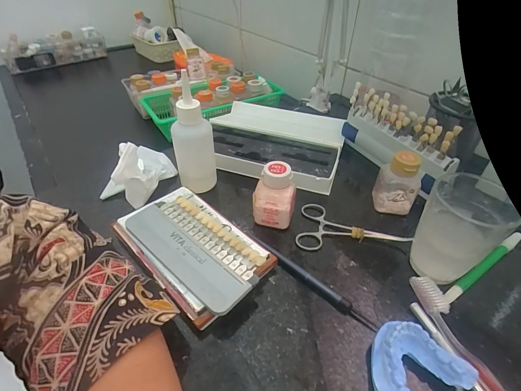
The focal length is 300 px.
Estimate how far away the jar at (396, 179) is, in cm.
34.9
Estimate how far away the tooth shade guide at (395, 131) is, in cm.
41.2
